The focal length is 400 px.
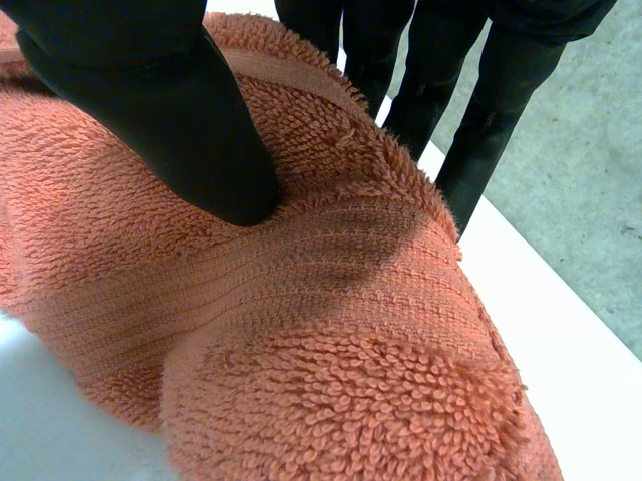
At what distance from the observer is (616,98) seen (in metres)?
0.502

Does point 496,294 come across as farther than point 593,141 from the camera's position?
No

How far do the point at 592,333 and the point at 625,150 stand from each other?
9.50 inches

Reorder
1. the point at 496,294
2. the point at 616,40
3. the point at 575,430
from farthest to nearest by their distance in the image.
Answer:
the point at 616,40 → the point at 496,294 → the point at 575,430

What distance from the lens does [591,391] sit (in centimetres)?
37.7

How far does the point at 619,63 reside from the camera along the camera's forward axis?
0.493 metres

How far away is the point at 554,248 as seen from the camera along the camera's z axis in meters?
0.583

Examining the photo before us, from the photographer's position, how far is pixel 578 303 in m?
0.557

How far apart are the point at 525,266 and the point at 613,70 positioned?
27.1 centimetres

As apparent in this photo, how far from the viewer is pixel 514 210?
60.0 cm

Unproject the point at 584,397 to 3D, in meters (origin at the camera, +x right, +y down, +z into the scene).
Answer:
(0.245, 0.147, 0.359)

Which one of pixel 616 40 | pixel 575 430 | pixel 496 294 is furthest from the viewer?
pixel 616 40

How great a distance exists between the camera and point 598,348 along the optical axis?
0.475m

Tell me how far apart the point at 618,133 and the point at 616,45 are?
108 mm

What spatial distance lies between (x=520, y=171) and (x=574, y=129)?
0.086m

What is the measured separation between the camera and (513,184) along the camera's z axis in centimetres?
59.1

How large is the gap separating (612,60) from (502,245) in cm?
27.0

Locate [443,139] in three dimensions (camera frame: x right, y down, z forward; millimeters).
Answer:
(202, -156, 629)

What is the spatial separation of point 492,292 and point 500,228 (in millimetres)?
199

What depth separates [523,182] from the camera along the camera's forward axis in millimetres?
584

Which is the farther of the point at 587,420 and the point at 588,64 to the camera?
the point at 588,64

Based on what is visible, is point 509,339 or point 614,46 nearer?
point 509,339

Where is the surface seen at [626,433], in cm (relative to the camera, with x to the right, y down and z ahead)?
(28.6, 18.2, 36.3)
